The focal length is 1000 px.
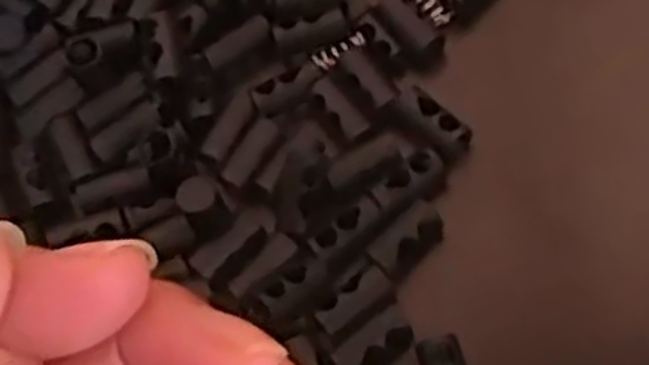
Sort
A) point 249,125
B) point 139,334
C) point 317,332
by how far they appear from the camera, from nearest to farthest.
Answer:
point 139,334
point 317,332
point 249,125

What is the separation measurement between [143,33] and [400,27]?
6.5 cm

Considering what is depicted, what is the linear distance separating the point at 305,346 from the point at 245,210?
0.036 m

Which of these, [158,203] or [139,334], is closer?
[139,334]

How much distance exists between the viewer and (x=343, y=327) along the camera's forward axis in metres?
0.218

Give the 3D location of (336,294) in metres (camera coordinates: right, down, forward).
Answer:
(0.003, 0.024, 0.220)

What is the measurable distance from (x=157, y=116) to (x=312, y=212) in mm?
47

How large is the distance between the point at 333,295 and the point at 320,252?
0.45 inches

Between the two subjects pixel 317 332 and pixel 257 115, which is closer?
pixel 317 332

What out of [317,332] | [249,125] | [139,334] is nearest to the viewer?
[139,334]

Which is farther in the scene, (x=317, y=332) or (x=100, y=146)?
(x=100, y=146)

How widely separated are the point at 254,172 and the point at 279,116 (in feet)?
0.049

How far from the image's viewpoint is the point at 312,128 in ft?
0.776

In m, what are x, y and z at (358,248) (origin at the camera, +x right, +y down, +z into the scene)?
(0.008, 0.015, 0.225)

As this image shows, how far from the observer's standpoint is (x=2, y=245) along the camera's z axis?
0.484 feet

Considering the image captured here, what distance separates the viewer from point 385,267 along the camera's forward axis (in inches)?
8.75

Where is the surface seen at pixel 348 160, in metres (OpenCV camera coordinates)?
(0.006, -0.005, 0.233)

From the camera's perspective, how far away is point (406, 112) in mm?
235

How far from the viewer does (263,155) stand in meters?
0.236

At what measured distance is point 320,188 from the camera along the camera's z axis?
23.1 cm

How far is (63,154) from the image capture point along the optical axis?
0.243 meters

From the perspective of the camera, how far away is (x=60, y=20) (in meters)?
0.261
